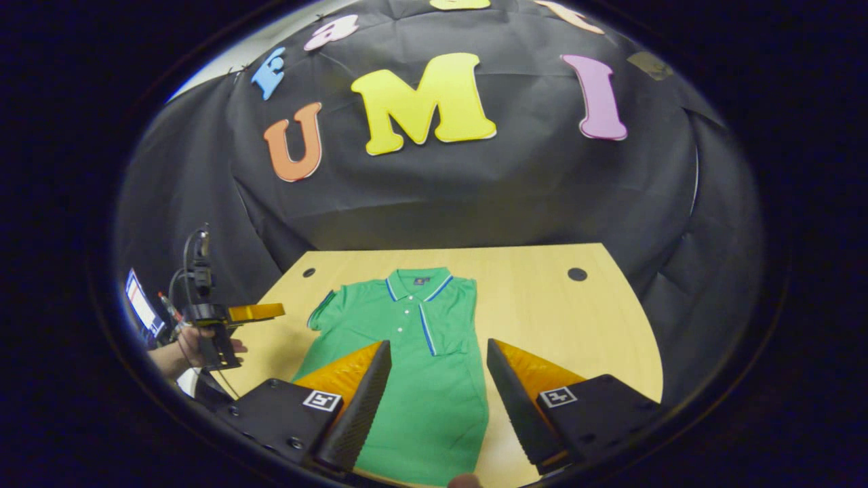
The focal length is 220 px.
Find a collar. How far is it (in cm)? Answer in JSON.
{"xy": [438, 273], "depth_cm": 57.3}
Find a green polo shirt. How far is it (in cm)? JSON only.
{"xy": [408, 309], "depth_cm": 48.3}
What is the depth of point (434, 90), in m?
0.393
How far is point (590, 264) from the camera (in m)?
0.478
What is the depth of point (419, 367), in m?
0.344
